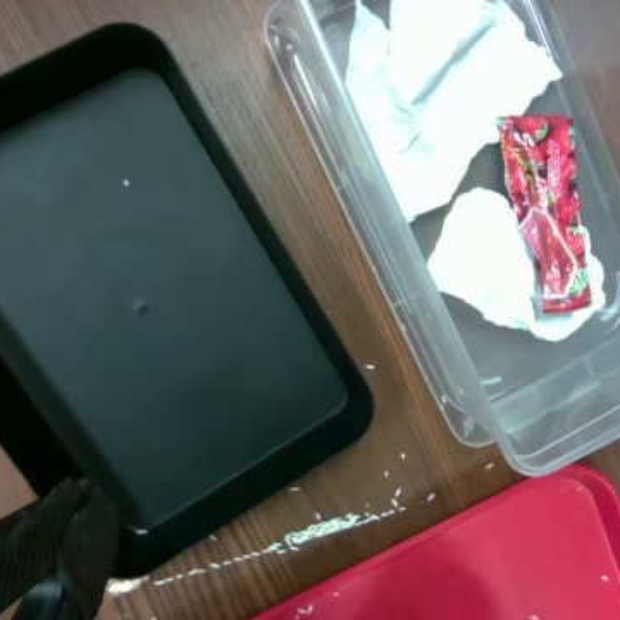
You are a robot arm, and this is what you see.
Longest side of the red-and-white wrapper — how long? No need to be exact.
=> Approx. 0.14 metres
